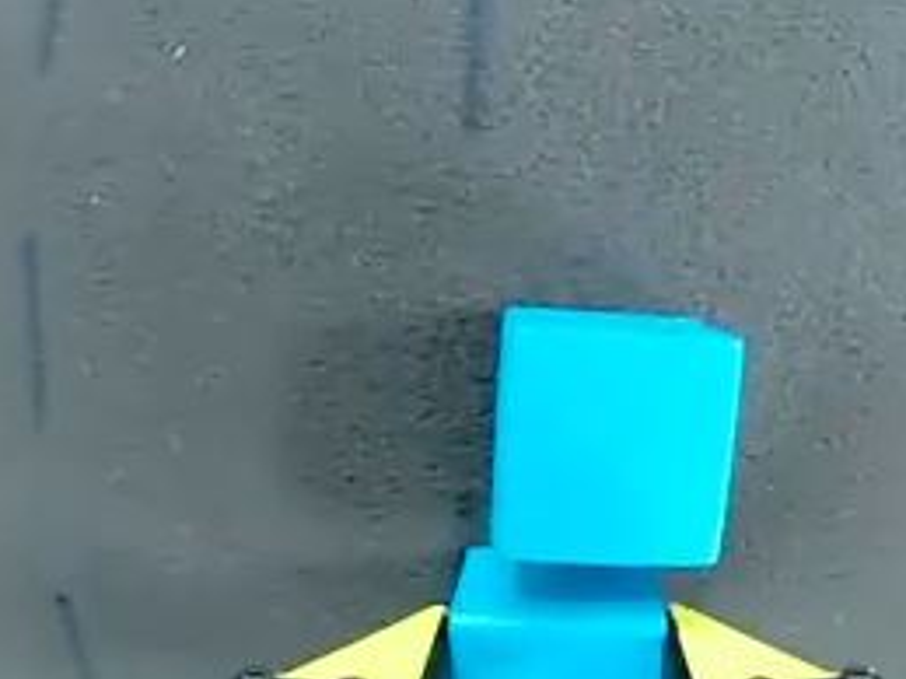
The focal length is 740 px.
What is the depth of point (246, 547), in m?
0.120
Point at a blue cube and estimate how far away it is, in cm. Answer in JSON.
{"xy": [617, 407], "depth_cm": 8.9}
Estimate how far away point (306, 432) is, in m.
0.118
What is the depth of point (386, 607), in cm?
12.3
